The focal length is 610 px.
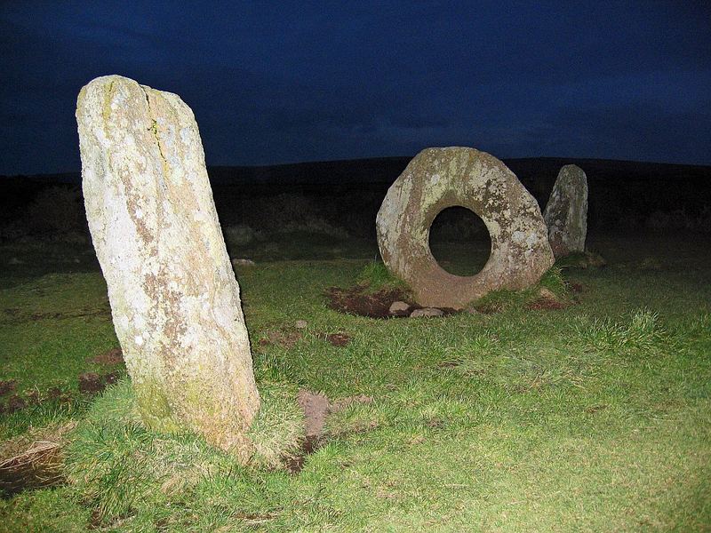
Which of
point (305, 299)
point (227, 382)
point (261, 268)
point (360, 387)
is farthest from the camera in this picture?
point (261, 268)

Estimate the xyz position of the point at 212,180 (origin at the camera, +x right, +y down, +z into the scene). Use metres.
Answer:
(-13.97, -8.40, 59.41)

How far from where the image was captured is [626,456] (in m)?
4.11

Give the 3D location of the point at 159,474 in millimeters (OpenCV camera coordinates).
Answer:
(-1320, 1404, 4086)

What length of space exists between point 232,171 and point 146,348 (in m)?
65.3

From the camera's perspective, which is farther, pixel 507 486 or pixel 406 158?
pixel 406 158

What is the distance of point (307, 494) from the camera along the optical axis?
12.9ft

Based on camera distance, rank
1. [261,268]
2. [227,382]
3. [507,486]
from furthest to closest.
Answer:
[261,268]
[227,382]
[507,486]

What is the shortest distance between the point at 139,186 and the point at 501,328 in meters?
4.69

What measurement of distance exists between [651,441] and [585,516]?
1068 millimetres

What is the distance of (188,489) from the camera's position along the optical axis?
4.04 m

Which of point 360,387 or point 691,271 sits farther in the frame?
point 691,271

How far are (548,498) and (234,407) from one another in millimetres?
2322

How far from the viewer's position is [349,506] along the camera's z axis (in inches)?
148

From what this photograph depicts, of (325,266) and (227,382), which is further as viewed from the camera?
(325,266)

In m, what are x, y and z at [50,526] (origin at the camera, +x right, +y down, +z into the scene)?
(-1.88, 1.60, 3.74)

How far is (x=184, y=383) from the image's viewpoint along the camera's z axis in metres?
4.44

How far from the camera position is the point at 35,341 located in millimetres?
7320

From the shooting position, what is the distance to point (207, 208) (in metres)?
4.76

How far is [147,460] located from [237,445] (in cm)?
66

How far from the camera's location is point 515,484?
386 cm

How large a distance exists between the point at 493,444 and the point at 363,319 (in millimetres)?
4092

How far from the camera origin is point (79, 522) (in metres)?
3.78
